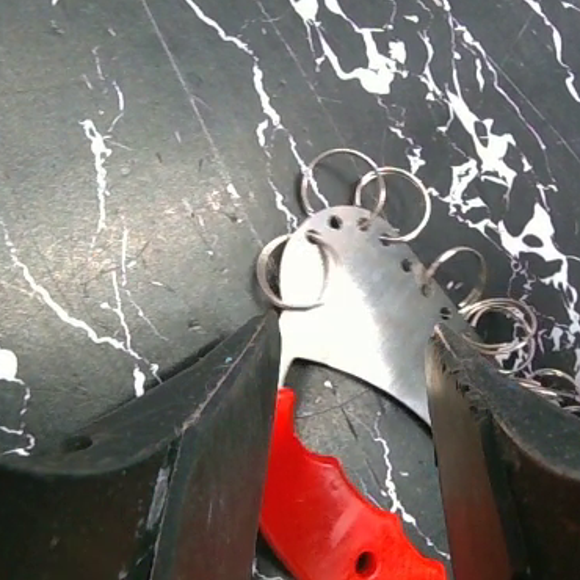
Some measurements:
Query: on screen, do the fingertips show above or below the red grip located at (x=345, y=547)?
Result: above
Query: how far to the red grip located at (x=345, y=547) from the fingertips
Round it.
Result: 2 in
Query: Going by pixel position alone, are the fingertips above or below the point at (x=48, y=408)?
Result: above
